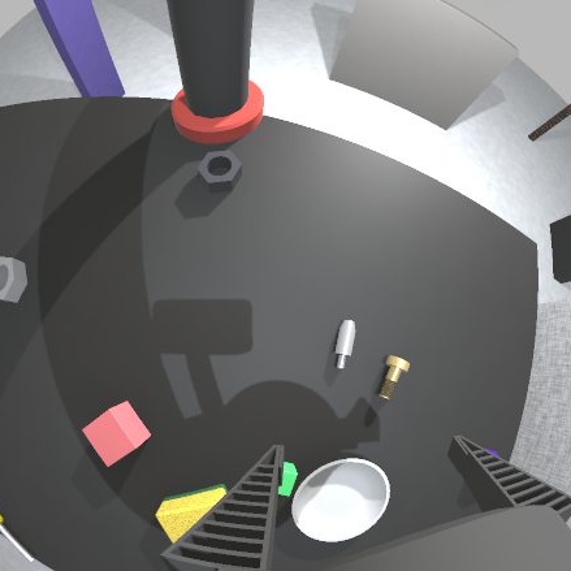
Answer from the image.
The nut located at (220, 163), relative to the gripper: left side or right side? left
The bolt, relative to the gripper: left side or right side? right
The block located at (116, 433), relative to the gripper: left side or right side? left
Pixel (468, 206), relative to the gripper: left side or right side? right
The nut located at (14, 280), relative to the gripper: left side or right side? left
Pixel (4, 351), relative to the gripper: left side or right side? left
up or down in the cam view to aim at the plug up
